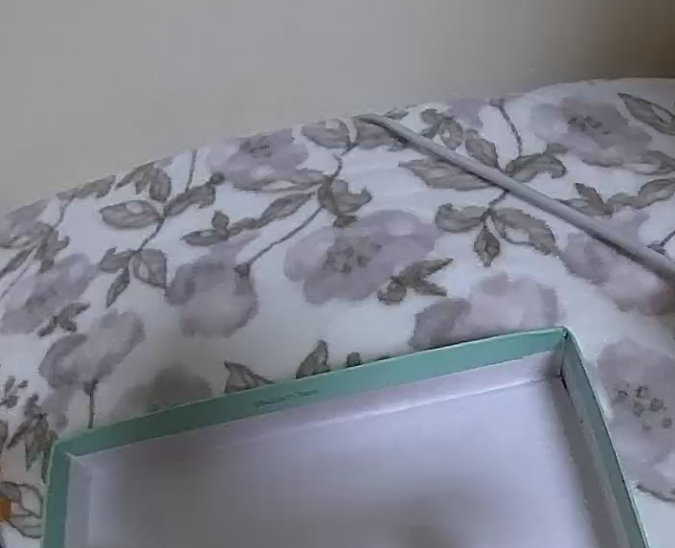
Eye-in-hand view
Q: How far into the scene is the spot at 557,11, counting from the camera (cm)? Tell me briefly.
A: Maybe 35.8 centimetres.
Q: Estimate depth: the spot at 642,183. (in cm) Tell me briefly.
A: 30.2 centimetres or so.
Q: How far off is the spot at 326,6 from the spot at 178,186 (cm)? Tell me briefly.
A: About 15.2 centimetres.
